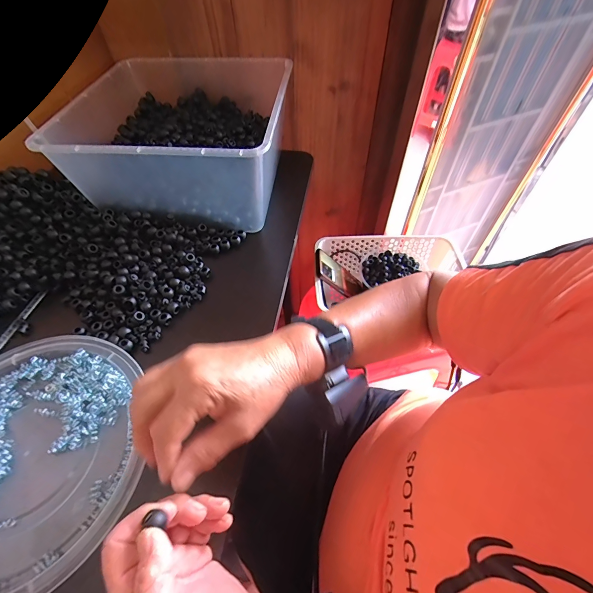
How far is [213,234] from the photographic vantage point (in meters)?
0.470

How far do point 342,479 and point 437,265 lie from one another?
54.8 centimetres

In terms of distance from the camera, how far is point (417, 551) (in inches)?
7.57

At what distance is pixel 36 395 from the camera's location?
1.091 feet

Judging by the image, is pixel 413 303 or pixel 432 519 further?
pixel 413 303

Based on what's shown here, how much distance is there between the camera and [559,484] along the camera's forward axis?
0.519ft

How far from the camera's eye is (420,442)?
0.233 m

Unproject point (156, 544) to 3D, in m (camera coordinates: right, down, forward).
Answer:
(-0.086, 0.153, 0.195)

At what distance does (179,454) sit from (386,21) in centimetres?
74.0

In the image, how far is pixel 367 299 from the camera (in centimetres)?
33.7

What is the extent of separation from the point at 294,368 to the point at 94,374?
0.233 meters

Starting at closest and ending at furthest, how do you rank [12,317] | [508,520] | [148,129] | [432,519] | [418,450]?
[508,520], [432,519], [418,450], [12,317], [148,129]

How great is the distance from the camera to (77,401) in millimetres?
325

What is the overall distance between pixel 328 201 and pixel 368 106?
0.763 feet

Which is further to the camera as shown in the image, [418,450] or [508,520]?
[418,450]

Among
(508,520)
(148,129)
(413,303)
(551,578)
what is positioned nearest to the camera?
(551,578)

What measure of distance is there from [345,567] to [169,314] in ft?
1.059

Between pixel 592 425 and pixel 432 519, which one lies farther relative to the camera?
pixel 432 519

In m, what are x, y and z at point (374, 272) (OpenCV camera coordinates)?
(0.171, -0.052, 0.688)

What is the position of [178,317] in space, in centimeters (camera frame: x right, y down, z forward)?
(-14.7, 2.6, 39.4)

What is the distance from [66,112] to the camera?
0.436 metres

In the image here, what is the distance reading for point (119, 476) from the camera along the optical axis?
0.286 metres

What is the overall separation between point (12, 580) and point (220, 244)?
0.381 m
